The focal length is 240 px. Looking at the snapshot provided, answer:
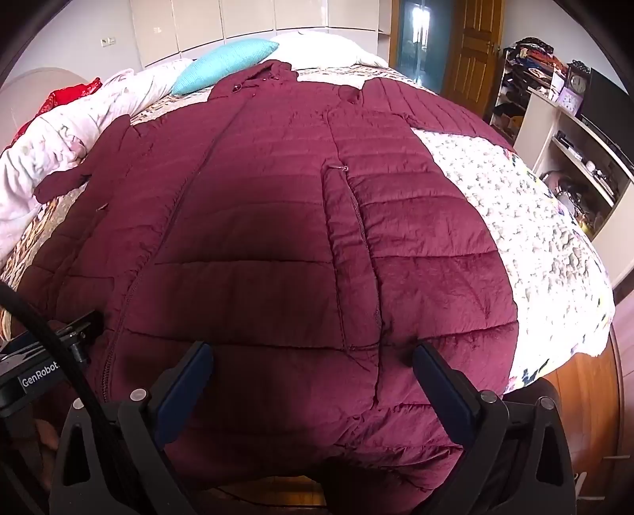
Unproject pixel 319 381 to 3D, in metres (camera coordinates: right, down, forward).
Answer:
(0.003, 0.051, 0.108)

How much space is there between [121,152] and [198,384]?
16.68 inches

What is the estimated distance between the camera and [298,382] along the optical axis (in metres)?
0.108

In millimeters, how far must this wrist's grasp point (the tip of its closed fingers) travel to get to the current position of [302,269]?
39

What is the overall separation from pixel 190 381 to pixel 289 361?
0.048 meters

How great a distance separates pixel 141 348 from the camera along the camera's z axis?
0.365 feet

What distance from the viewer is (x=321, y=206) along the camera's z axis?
163 millimetres

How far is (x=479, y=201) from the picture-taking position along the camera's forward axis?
0.203m

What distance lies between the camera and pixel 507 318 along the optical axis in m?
0.117

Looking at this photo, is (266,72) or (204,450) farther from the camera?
(266,72)

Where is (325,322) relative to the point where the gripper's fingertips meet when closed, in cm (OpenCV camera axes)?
(0.5, -1.2, -0.9)

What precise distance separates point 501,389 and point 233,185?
250mm

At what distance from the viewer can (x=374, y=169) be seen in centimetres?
19.0

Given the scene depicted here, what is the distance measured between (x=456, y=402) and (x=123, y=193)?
342mm

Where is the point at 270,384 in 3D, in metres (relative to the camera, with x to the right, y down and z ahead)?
(-0.020, 0.053, 0.107)

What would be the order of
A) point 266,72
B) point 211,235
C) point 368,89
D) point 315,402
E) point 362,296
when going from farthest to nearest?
point 266,72 → point 368,89 → point 211,235 → point 362,296 → point 315,402

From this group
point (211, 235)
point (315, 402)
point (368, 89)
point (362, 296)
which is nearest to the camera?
point (315, 402)

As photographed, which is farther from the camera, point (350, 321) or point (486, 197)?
point (486, 197)

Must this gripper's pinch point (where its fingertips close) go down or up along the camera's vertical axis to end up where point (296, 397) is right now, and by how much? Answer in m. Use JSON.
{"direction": "down", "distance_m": 0.022}

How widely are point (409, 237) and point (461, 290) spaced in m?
0.047

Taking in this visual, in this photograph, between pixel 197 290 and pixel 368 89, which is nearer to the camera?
pixel 197 290

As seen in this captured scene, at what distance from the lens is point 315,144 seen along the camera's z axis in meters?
0.224

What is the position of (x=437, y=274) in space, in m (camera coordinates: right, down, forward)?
(0.073, 0.001, 0.130)

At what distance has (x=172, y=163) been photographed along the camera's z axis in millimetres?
237

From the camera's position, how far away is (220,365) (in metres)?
0.110

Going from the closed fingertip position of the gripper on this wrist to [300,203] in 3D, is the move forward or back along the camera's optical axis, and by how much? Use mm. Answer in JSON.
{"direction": "forward", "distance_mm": 37}

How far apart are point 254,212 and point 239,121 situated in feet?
0.728
